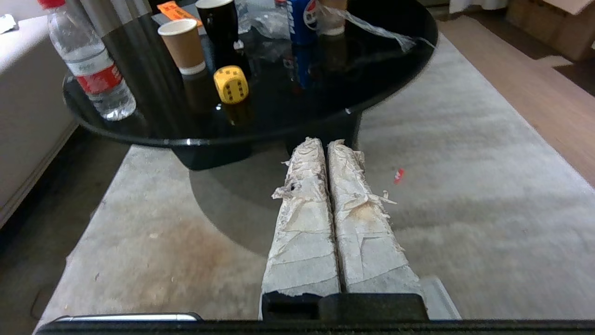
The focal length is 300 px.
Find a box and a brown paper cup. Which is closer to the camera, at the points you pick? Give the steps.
Box: at (556, 20), depth ≈ 134.7 cm
Brown paper cup: at (178, 31), depth ≈ 59.5 cm
Compare the depths: 59.5 < 134.7
Closer: brown paper cup
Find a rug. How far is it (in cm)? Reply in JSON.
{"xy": [492, 214], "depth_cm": 81.4}
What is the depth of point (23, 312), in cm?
77.4
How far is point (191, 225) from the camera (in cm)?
90.9
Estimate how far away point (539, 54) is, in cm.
138.7
